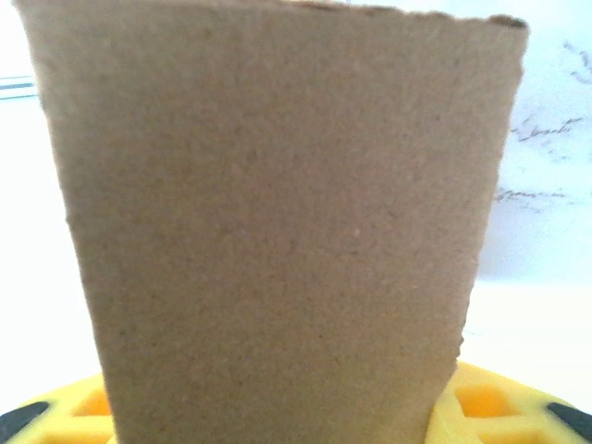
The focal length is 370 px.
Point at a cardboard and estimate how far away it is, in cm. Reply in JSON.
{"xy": [278, 166], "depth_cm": 5.0}
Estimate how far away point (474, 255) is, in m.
0.064
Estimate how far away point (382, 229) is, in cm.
5.7
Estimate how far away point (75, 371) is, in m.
0.650
